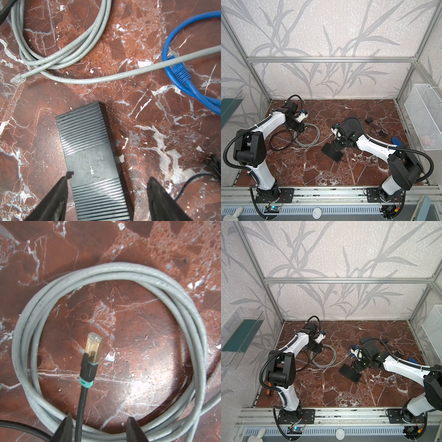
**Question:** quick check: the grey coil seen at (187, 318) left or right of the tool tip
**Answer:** right

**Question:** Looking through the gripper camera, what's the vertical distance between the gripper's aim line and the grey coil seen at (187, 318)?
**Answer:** 4.0 cm up

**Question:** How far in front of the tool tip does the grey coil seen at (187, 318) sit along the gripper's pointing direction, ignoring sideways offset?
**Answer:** 7.8 cm

